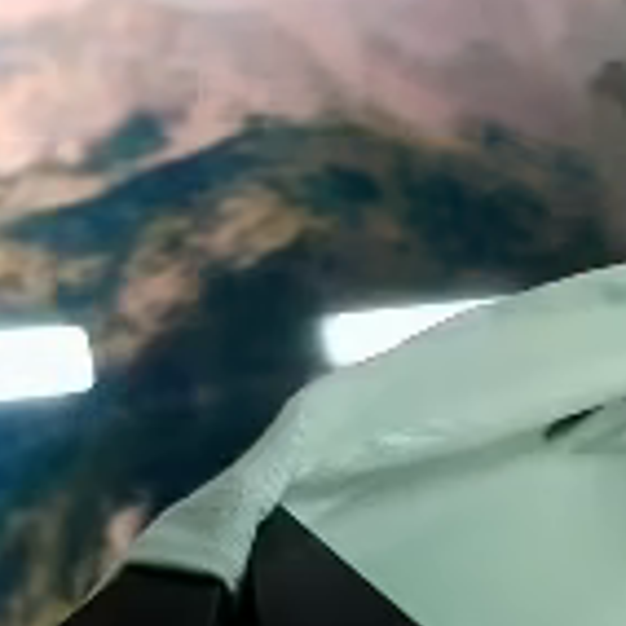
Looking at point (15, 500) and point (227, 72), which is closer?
point (15, 500)

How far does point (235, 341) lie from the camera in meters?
0.535

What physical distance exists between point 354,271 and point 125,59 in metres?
0.173

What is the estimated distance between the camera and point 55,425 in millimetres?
453

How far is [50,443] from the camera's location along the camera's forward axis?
44.8 centimetres

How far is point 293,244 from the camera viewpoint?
1.917ft

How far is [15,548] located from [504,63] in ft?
1.716

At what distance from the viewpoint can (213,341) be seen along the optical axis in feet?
1.726

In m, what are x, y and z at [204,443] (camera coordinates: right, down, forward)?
(-0.052, 0.062, 0.503)

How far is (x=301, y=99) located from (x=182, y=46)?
0.086 meters

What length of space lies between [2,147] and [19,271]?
60mm

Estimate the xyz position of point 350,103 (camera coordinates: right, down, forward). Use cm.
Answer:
(2.3, -12.8, 65.7)

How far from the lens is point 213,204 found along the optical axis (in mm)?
556

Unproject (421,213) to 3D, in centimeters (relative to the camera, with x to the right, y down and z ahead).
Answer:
(6.6, -6.1, 66.5)

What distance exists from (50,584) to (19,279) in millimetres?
134

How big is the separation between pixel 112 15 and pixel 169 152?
7.6 centimetres

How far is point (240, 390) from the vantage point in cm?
52.6

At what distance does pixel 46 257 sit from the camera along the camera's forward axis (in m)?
0.477

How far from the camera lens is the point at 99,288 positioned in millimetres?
491
